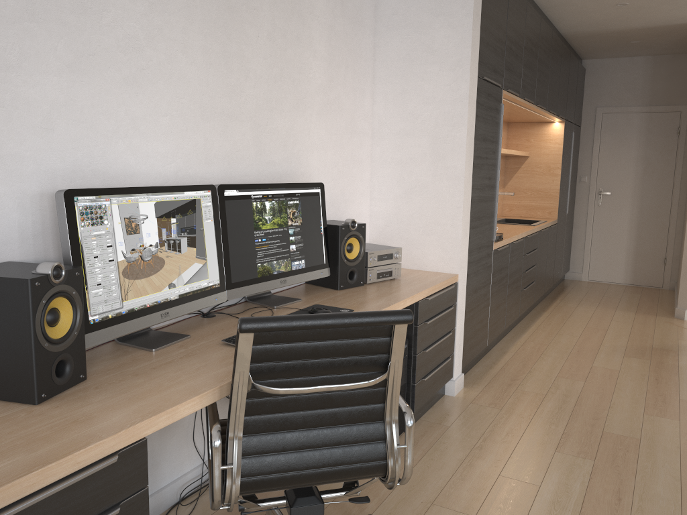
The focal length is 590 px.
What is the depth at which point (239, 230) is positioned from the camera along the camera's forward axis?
2430 mm

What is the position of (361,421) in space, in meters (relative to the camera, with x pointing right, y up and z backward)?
(0.05, -0.48, -1.73)

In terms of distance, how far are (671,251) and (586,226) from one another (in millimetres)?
978

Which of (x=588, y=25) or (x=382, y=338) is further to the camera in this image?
(x=588, y=25)

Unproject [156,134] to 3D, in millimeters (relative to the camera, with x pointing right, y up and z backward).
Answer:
(-677, 446, -2156)

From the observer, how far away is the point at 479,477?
267 cm

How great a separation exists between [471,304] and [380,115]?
133cm

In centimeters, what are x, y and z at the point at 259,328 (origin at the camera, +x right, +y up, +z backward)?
(-20, -17, -145)

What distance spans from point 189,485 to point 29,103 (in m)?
1.56

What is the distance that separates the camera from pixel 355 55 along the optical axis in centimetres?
340

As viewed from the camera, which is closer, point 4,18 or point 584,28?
point 4,18

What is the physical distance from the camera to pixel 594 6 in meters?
4.86

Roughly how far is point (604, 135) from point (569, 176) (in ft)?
2.70

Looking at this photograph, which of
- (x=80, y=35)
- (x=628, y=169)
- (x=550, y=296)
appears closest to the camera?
(x=80, y=35)

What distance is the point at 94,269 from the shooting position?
176cm

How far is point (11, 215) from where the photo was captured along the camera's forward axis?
5.61 feet

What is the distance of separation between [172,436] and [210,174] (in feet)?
3.48

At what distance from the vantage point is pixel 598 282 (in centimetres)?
741

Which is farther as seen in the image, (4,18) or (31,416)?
(4,18)

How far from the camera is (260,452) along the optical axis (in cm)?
165

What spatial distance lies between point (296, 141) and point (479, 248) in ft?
4.97

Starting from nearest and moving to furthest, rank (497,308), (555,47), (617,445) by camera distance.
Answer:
(617,445), (497,308), (555,47)

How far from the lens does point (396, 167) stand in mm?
3615
